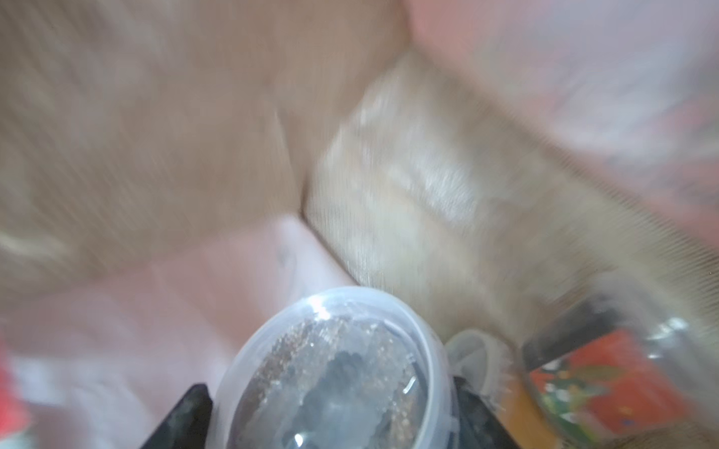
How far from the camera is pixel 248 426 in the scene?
0.285ft

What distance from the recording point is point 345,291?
10.3 centimetres

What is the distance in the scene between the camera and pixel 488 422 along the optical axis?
8.1 cm

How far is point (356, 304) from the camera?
10.2 cm

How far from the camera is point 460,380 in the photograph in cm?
9.7

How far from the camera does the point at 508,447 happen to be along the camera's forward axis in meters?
0.075

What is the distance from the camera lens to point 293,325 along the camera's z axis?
0.100 m

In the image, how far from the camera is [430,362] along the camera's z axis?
0.291ft
